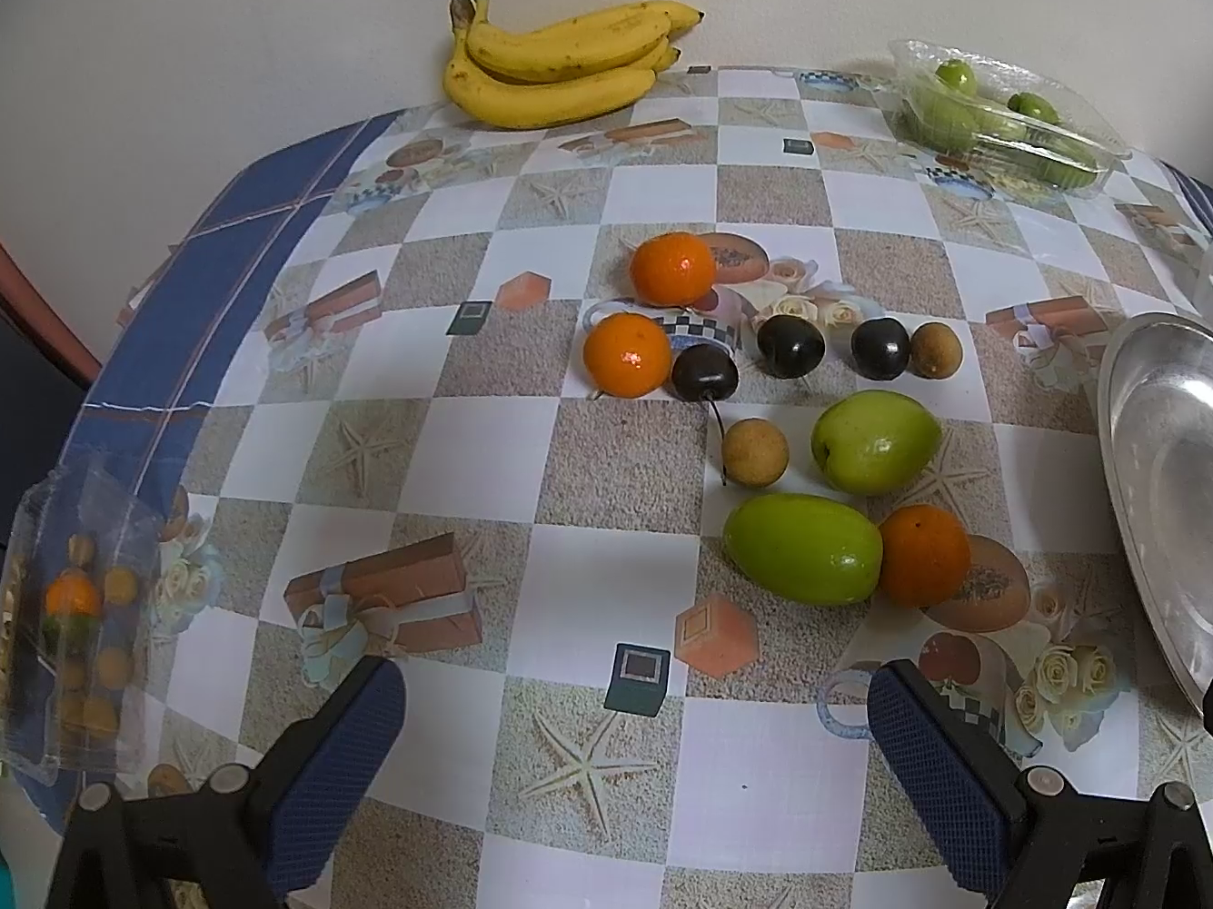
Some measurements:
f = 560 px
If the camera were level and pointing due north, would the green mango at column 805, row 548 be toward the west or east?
East
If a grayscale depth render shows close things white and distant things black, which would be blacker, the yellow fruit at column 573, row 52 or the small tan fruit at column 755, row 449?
The yellow fruit
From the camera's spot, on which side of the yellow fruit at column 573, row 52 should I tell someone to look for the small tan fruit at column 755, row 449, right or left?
Right
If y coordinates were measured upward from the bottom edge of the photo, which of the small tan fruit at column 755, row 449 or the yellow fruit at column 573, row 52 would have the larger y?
The yellow fruit
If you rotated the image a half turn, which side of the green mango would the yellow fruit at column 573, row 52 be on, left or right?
Right
